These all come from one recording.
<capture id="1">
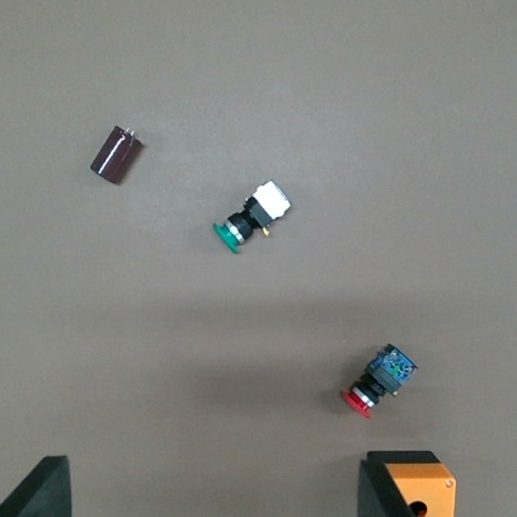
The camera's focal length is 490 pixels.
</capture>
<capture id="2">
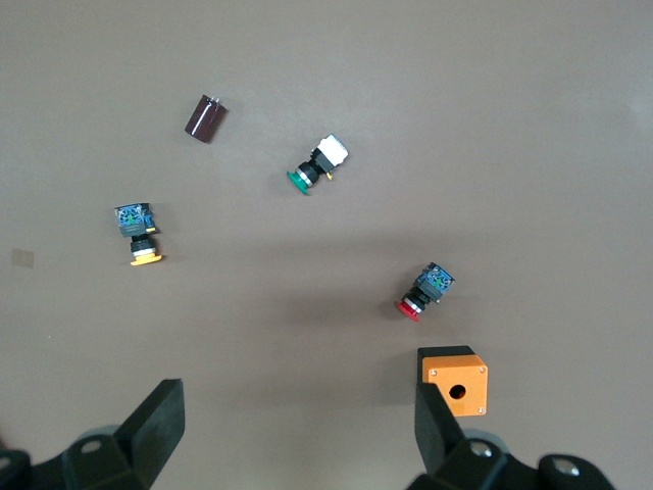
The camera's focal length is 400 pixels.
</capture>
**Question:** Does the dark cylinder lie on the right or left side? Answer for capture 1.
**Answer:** Left.

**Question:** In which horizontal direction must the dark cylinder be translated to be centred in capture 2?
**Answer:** Right.

